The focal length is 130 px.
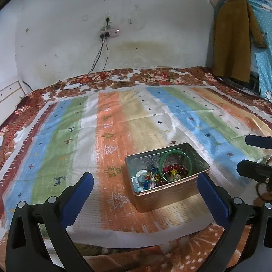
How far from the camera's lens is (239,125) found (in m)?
0.448

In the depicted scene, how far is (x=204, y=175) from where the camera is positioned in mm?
92

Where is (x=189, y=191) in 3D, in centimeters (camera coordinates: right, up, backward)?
(9.7, -10.2, -20.6)

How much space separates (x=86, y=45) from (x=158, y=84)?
73.5 centimetres

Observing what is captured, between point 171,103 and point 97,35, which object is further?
point 97,35

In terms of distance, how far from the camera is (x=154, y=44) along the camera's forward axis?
98.7cm

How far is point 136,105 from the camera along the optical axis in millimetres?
600

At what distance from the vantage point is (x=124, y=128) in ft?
1.475

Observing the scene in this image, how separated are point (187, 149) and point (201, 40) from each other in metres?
1.459

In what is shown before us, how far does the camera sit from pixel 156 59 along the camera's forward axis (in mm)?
1091

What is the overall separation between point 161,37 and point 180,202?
4.298 feet

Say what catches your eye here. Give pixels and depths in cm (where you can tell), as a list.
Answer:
- power strip (110, 32): 81.8 cm
- striped cloth (109, 117): 51.9 cm
- metal tin (166, 178): 27.0 cm
- red bead bracelet (175, 167)

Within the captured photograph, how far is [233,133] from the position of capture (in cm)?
39.3

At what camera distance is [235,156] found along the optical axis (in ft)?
0.976

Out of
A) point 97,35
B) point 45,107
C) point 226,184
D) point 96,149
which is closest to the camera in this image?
point 226,184

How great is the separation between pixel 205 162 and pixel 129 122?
12.84 inches

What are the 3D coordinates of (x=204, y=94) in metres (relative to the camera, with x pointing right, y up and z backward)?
(0.473, 0.292, -0.771)

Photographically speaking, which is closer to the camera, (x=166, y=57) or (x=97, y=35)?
(x=97, y=35)
